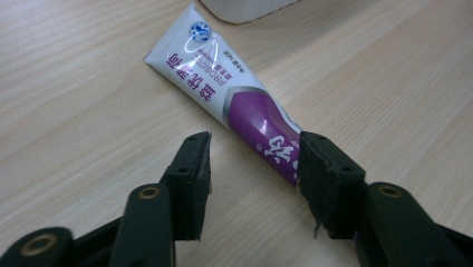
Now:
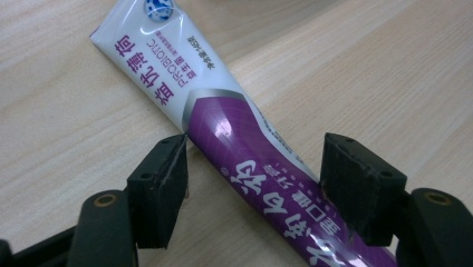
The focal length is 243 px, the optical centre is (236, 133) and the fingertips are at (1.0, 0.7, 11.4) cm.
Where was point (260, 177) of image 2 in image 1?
[288, 148]
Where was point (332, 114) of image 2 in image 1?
[341, 111]
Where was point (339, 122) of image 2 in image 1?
[347, 117]
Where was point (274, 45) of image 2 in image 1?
[287, 60]
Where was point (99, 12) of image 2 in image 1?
[150, 42]
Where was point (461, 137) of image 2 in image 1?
[457, 127]
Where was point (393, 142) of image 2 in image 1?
[396, 133]
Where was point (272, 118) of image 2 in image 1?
[291, 115]
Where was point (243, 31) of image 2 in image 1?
[261, 51]
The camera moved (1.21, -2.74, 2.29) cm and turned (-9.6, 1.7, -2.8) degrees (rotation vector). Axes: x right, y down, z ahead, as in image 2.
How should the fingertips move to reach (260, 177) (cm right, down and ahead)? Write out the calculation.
Match in image 1: (288, 148)
Lens distortion: small
Without the rotation = (288, 148) rotated by (9.6, -1.7, 2.8) degrees = (281, 110)
Parallax in y = 110 - 177 = -67 px
Pixels from centre = 110 - 133 = -23 px
Depth = (focal length × move down - pixels from centre × move ahead) / parallax = (243 × (-2.74) - (-23) × 2.29) / (-67) = (-665.82 - (-52.67)) / (-67) = -613.15 / (-67) = 9.2 cm
Right of the camera = (x - centre x) × depth / focal length = (260 - 236) × 9.2 / 243 = 0.9 cm
Down from the camera = (y - centre y) × depth / focal length = (177 - 133) × 9.2 / 243 = 1.7 cm
From the fingertips = (right, down, depth) - fingertips = (0.9, 1.7, 9.2) - (1.0, 0.7, 11.4) = (-0.1, 1.0, -2.2) cm
Between the fingers? yes
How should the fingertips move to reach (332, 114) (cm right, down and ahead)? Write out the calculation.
Match in image 1: (341, 111)
Lens distortion: small
Without the rotation = (341, 111) rotated by (9.6, -1.7, 2.8) degrees = (337, 75)
Parallax in y = 75 - 114 = -39 px
Pixels from centre = 75 - 133 = -58 px
Depth = (focal length × move down - pixels from centre × move ahead) / parallax = (243 × (-2.74) - (-58) × 2.29) / (-39) = (-665.82 - (-132.82)) / (-39) = -533 / (-39) = 13.7 cm
Right of the camera = (x - centre x) × depth / focal length = (332 - 236) × 13.7 / 243 = 5.4 cm
Down from the camera = (y - centre y) × depth / focal length = (114 - 133) × 13.7 / 243 = -1.1 cm
From the fingertips = (right, down, depth) - fingertips = (5.4, -1.1, 13.7) - (1.0, 0.7, 11.4) = (4.4, -1.8, 2.3) cm
Between the fingers? no
